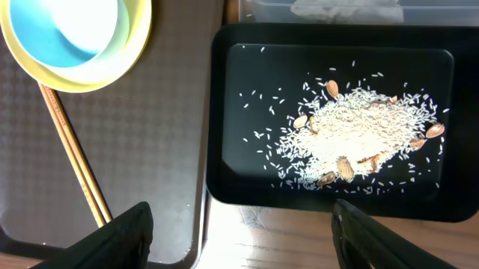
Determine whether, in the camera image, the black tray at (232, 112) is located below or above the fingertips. Above.
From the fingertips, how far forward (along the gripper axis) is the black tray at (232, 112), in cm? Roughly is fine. About 20 centimeters.
